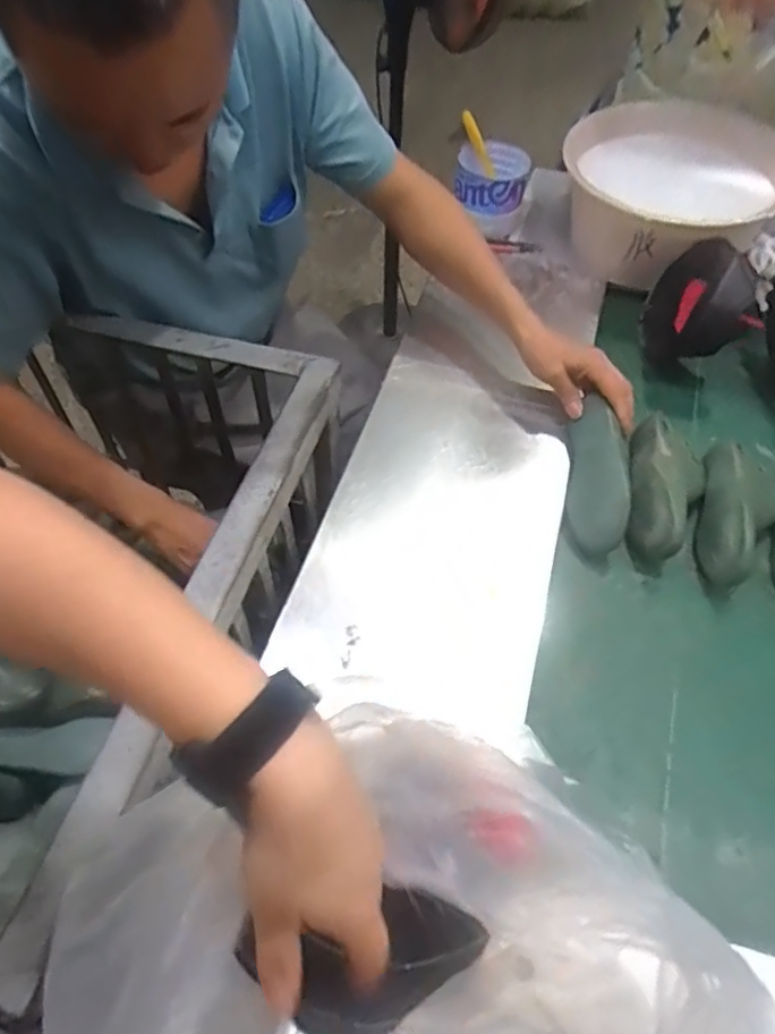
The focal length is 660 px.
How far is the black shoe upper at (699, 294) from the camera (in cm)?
81.5
